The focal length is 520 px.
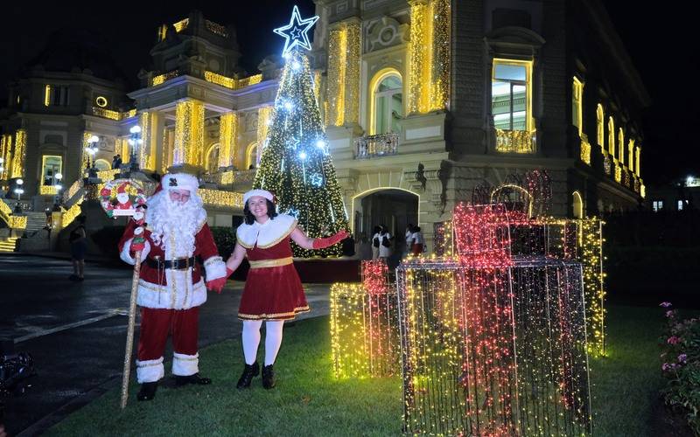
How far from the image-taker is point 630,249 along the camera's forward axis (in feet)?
44.9

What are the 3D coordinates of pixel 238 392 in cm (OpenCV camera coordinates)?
(-107, 168, 497)

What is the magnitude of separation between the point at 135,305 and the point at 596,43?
2246 cm

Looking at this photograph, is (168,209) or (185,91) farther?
(185,91)

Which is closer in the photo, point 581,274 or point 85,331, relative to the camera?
point 581,274

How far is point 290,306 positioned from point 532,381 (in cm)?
230

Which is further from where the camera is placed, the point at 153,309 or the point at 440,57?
the point at 440,57

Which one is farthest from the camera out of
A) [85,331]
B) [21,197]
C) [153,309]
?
[21,197]

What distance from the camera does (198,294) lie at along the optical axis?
16.6ft

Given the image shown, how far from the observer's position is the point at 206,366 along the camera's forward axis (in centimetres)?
594

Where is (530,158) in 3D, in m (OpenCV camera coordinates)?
(5.62, -1.87, 16.08)

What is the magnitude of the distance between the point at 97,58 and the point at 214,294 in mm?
39791

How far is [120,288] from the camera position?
1313cm

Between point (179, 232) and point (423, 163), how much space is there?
11.9m

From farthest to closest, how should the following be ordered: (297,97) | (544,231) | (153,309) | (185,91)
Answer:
1. (185,91)
2. (297,97)
3. (544,231)
4. (153,309)

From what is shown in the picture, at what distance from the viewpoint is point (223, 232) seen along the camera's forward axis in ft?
56.0

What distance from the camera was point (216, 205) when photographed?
2559 centimetres

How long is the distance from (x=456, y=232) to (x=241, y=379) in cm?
257

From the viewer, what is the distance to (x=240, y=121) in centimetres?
3103

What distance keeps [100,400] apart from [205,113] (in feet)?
95.7

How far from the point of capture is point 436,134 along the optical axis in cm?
1583

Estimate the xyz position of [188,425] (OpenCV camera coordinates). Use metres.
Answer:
(-1.30, 1.67, 4.17)

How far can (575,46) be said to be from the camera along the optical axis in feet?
59.1
